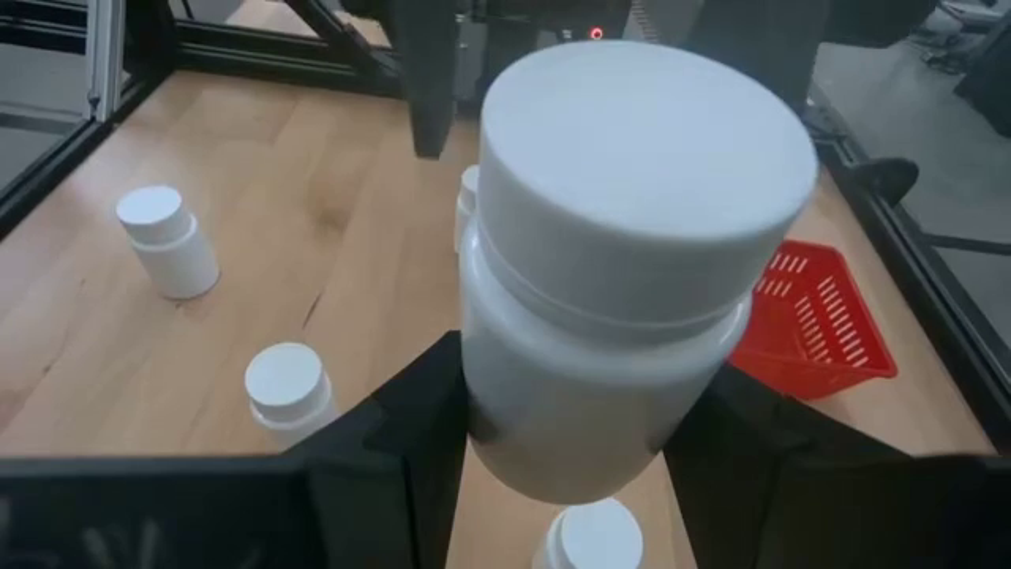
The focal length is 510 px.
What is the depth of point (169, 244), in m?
0.323
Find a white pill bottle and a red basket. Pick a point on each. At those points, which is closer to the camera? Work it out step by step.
White pill bottle: at (651, 165), depth ≈ 5.8 cm
Red basket: at (812, 331), depth ≈ 39.1 cm
Compare the depths: 5.8 < 39.1
Closer: white pill bottle
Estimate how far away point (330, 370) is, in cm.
33.6
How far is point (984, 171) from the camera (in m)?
2.420
